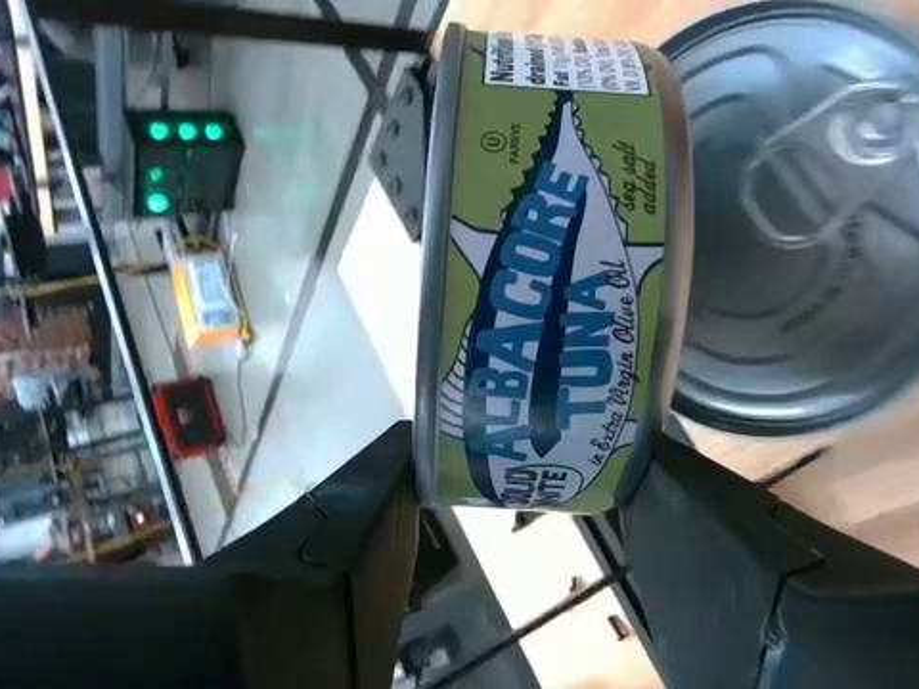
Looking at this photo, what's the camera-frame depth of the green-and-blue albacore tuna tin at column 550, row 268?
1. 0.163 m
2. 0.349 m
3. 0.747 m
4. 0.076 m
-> 4. 0.076 m
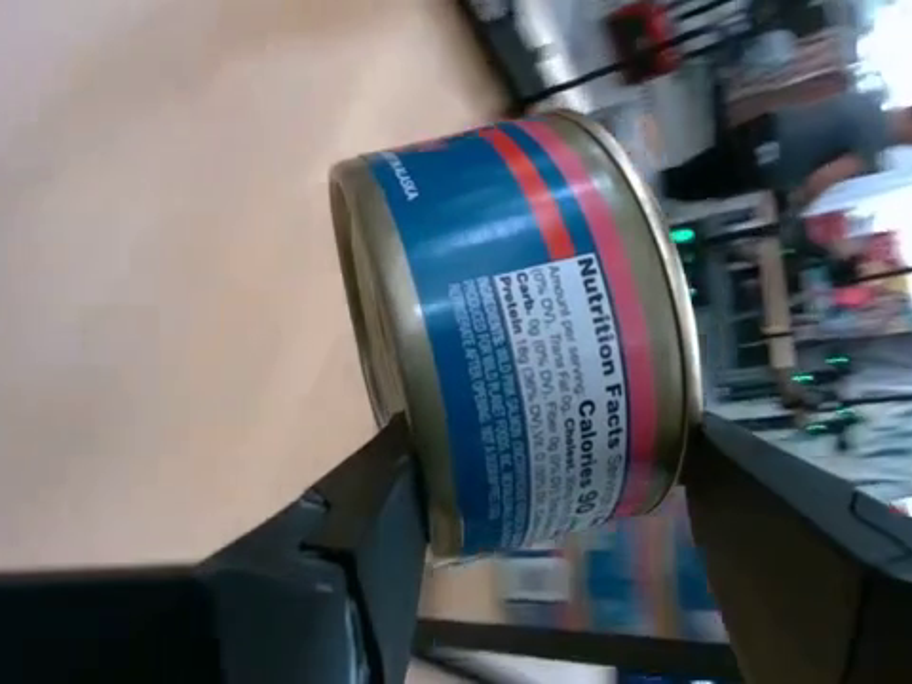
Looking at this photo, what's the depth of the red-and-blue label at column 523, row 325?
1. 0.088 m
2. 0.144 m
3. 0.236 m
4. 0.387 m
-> 1. 0.088 m
